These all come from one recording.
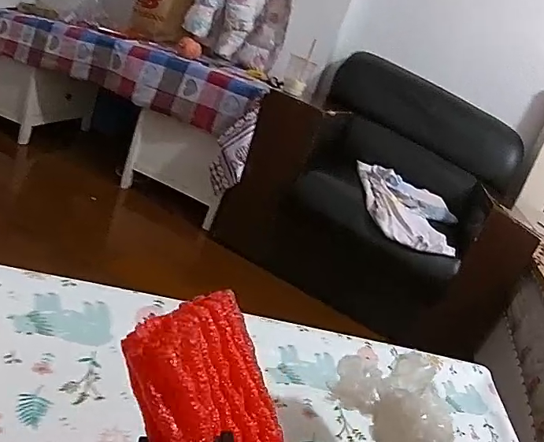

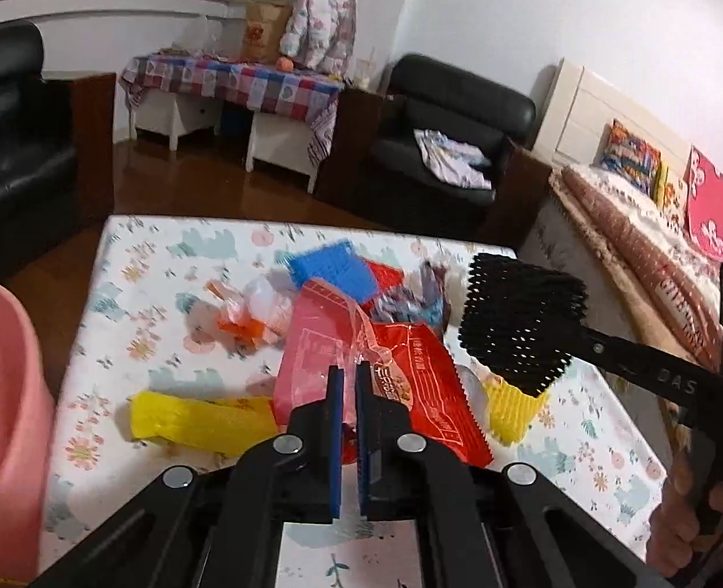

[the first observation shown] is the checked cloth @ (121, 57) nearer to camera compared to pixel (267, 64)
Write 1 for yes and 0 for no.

1

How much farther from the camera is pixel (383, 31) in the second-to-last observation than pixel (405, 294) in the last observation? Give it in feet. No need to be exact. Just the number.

5

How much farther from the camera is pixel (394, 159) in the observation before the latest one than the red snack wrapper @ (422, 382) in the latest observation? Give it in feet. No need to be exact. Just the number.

5

